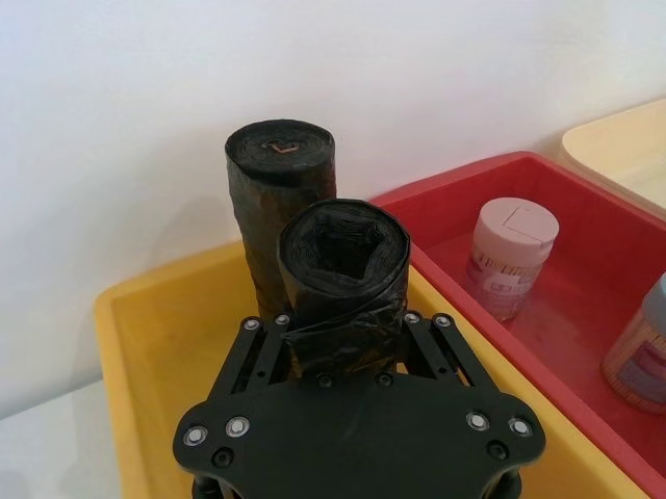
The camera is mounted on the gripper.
garbage bag position in the image = x=343, y=250
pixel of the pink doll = No pink doll in view
nearest pick (the spot at x=76, y=207, the spot at x=472, y=293) = The spot at x=76, y=207
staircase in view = False
the spot at x=596, y=337 z distance from camera = 29.5 cm
